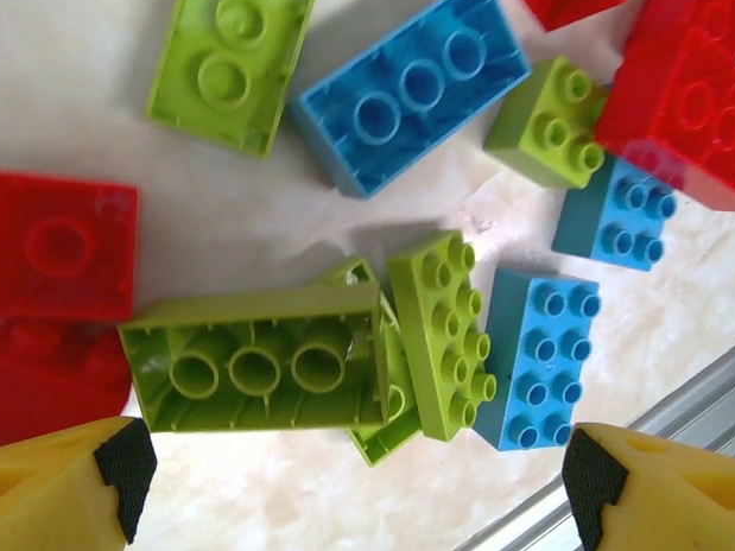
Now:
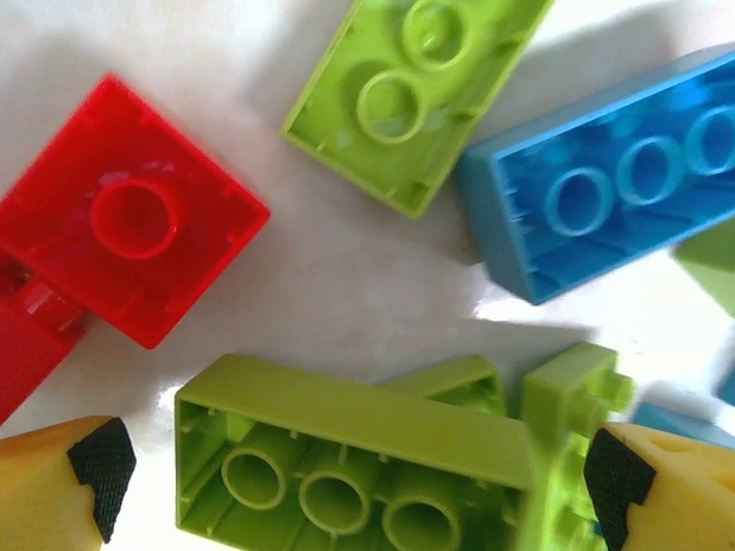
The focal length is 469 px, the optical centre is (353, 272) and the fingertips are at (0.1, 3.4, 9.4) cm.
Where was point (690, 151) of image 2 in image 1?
[447, 65]
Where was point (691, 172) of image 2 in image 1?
[453, 80]
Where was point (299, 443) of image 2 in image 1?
[226, 341]
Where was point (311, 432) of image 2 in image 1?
[222, 320]
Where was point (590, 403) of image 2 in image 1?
[436, 264]
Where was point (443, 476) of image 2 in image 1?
[324, 326]
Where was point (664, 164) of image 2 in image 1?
[434, 78]
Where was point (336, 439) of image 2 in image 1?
[240, 319]
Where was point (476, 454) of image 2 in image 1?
[338, 302]
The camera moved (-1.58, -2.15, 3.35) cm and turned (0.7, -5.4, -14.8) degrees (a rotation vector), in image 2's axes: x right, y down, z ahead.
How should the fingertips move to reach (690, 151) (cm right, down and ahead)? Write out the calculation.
Match in image 1: (447, 65)
Lens distortion: small
Corrected for the turn = (447, 65) rotated by (-0.7, 5.4, 14.8) degrees = (544, 103)
Shift in x = 544 - 690 = -146 px
Pixels from centre = 544 - 353 = 191 px
Depth = (focal length * move right - pixels from centre * move ahead) / shift = (469 * (-1.58) - 191 * 3.35) / (-146) = (-741.02 - 639.85) / (-146) = -1380.87 / (-146) = 9.5 cm
Right of the camera = (x - centre x) * depth / focal length = (690 - 353) * 9.5 / 469 = 6.8 cm
Down from the camera = (y - centre y) * depth / focal length = (151 - 272) * 9.5 / 469 = -2.5 cm
From the fingertips = (right, down, depth) - fingertips = (6.8, -2.5, 9.5) - (0.1, 3.4, 9.4) = (6.7, -5.9, 0.1) cm
Between the fingers? no
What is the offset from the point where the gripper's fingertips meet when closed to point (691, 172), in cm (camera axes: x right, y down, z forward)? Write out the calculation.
Match in image 1: (453, 80)
Lens distortion: small
Corrected for the turn = (453, 80) rotated by (-0.7, 5.4, 14.8) degrees = (546, 119)
Shift in x = 546 - 691 = -145 px
Pixels from centre = 546 - 353 = 193 px
Depth = (focal length * move right - pixels from centre * move ahead) / shift = (469 * (-1.58) - 193 * 3.35) / (-145) = (-741.02 - 646.55) / (-145) = -1387.57 / (-145) = 9.6 cm
Right of the camera = (x - centre x) * depth / focal length = (691 - 353) * 9.6 / 469 = 6.9 cm
Down from the camera = (y - centre y) * depth / focal length = (172 - 272) * 9.6 / 469 = -2.0 cm
From the fingertips = (right, down, depth) - fingertips = (6.9, -2.0, 9.6) - (0.1, 3.4, 9.4) = (6.8, -5.4, 0.2) cm
Between the fingers? no
